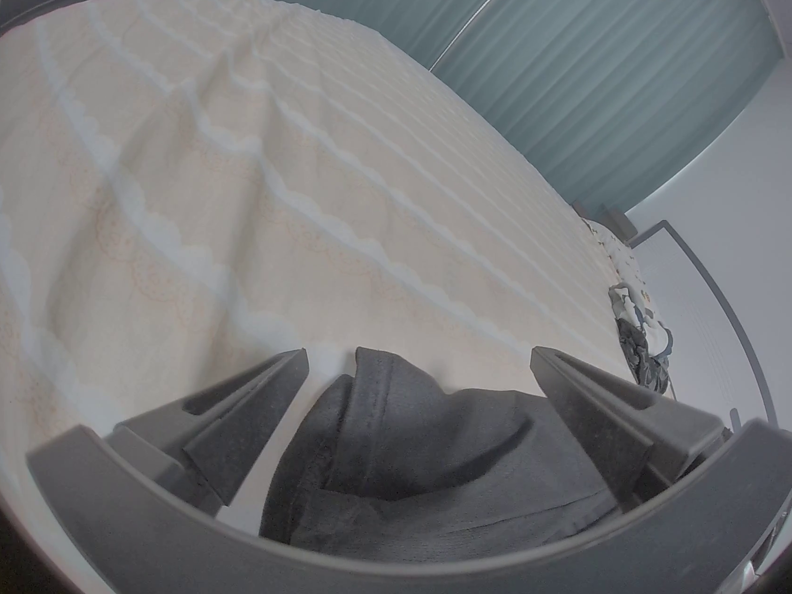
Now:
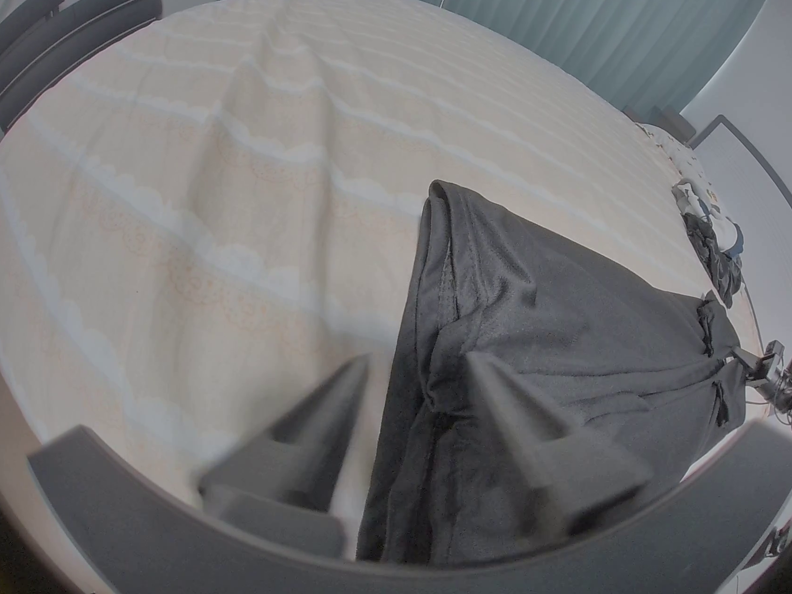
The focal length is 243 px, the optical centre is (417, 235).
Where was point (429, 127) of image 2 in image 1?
[376, 233]
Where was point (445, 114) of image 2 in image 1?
[401, 215]
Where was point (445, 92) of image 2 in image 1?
[407, 181]
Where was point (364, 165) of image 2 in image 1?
[278, 290]
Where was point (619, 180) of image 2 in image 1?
[564, 294]
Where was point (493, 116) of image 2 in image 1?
[453, 219]
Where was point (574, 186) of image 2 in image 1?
[522, 312]
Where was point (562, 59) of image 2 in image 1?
[527, 147]
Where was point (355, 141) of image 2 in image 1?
[276, 247]
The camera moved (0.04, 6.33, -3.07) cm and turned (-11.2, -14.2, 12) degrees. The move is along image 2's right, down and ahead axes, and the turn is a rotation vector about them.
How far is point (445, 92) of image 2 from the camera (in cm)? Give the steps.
Match in image 1: (407, 181)
Lens distortion: too large to triangulate
Depth ≈ 26.5 cm
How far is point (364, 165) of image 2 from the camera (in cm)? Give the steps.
Match in image 1: (278, 290)
Lens distortion: too large to triangulate
Depth ≈ 16.1 cm
